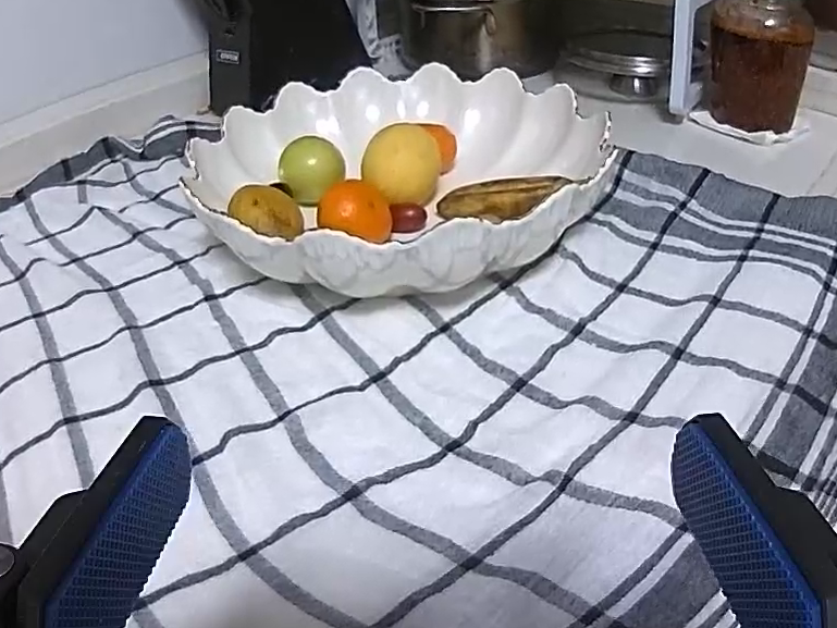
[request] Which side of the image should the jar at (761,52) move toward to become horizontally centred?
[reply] left
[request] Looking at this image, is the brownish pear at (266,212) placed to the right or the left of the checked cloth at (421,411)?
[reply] left
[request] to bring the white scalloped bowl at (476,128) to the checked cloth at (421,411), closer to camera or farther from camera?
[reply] closer
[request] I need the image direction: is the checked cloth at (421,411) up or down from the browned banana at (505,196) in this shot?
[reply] down
